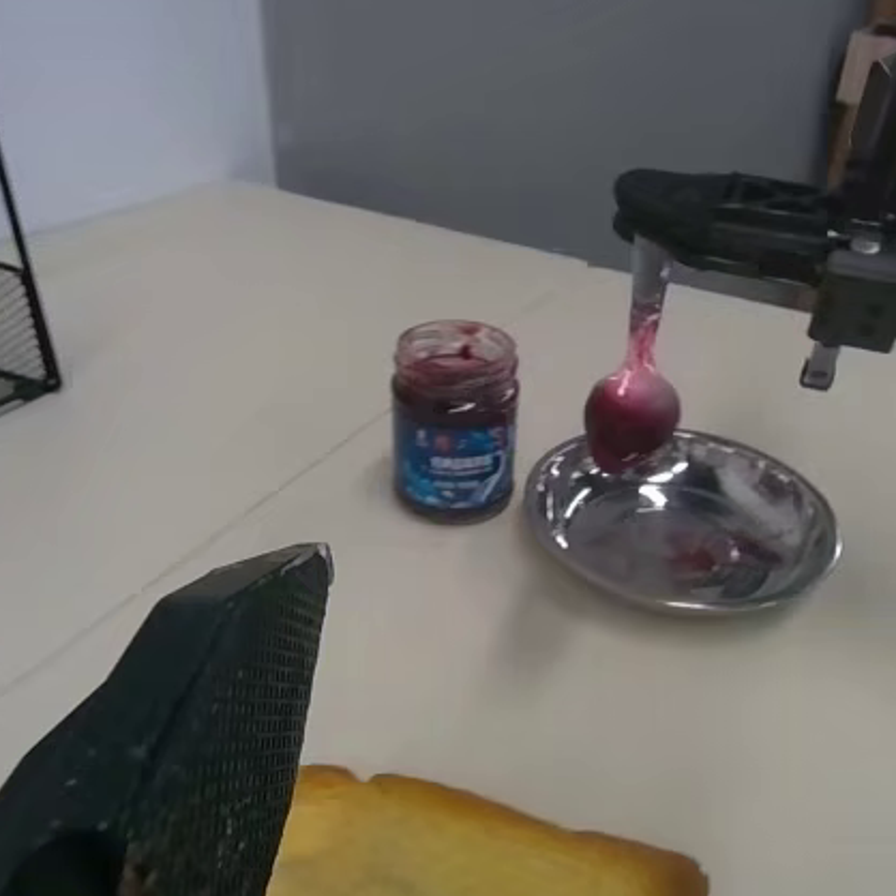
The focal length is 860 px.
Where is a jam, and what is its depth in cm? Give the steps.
Position in the image: (455, 389)
Endpoints: (455, 322), (455, 521)
Size in the image = 521 - 322 = 199 px
Real size ~ 8.7 cm
Distance = focal length * real size / size in the image = 860 * 8.7 / 199 = 37.6 cm
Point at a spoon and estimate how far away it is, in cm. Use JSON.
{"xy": [631, 414], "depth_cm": 27.7}
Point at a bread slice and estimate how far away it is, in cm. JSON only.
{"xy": [416, 892], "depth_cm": 21.7}
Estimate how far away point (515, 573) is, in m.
0.364
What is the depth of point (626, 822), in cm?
26.6
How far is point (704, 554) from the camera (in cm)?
37.3
